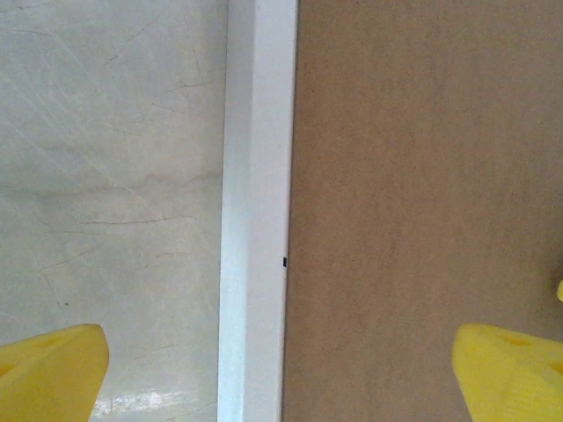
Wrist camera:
What's the camera depth reading for the backing board at (422,176)?
A: 0.306 m
B: 0.201 m
Answer:
B
From the camera's point of view, is the surface at (219,79) or the surface at (497,85) farther away?
A: the surface at (497,85)
B: the surface at (219,79)
Answer:
A
I'd like to know the distance between the backing board at (422,176) and the surface at (96,222).
A: 0.332 m
B: 0.171 m
C: 0.645 m
Answer:
B
I'm wondering how far the surface at (195,309) is from the surface at (219,79).
A: 0.102 m
B: 0.061 m
Answer:
A
Estimate the camera's range to the surface at (386,54).
A: 0.123 m
B: 0.182 m
Answer:
B
